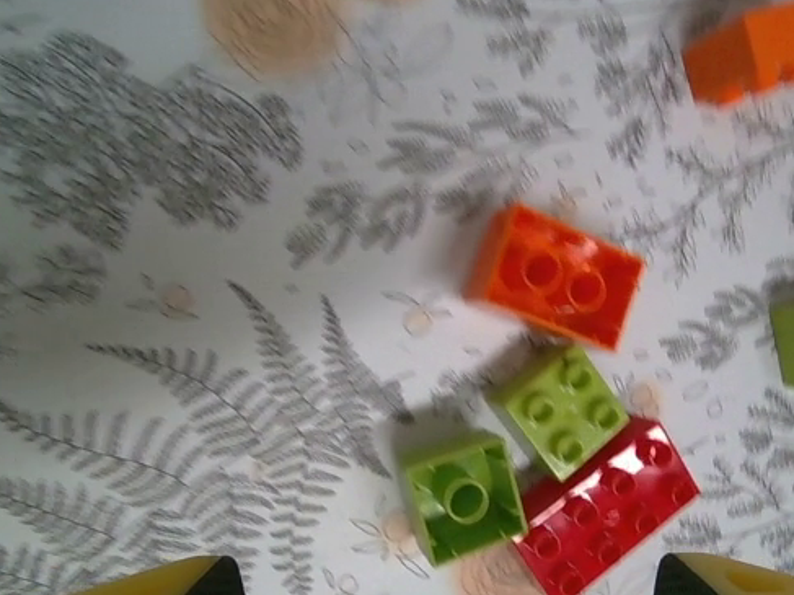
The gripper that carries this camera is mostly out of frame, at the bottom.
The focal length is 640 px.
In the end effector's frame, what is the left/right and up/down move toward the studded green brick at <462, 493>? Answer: 0.5 centimeters right, 5.2 centimeters down
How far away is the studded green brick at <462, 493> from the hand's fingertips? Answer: 10.2 centimeters
